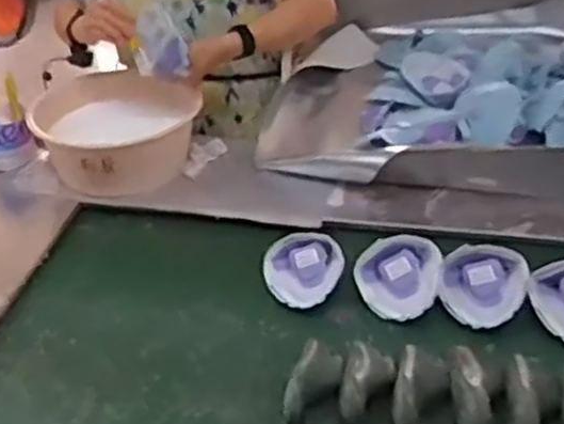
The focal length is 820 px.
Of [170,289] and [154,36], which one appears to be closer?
[170,289]

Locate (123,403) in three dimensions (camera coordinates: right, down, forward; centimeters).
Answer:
(-20.6, 24.8, 105.4)

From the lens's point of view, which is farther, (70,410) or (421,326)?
(421,326)

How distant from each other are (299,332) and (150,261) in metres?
0.28

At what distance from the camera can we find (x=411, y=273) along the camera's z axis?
3.909ft

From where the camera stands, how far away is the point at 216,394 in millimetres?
1075

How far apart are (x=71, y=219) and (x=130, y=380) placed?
39.8 centimetres

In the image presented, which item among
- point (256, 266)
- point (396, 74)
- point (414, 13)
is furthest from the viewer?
point (414, 13)

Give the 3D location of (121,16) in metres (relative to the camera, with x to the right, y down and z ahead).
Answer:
(-0.276, -0.335, 1.396)

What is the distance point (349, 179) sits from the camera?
138.2cm

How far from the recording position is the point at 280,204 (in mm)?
1411

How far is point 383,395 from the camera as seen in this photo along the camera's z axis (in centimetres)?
101.3

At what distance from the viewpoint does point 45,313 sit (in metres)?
1.19

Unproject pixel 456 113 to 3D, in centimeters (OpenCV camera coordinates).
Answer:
(32.5, -18.3, 155.5)

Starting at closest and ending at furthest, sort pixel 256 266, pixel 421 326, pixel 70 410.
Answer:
pixel 70 410, pixel 421 326, pixel 256 266

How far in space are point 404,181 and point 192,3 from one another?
523mm

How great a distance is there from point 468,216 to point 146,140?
56.5 cm

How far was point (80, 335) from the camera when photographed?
3.777 ft

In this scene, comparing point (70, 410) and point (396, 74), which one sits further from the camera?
point (396, 74)

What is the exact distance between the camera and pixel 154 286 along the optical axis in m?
1.25

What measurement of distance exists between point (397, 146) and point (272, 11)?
1.401ft

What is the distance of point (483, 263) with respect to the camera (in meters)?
1.19

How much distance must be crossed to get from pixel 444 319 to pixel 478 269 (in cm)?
9.1
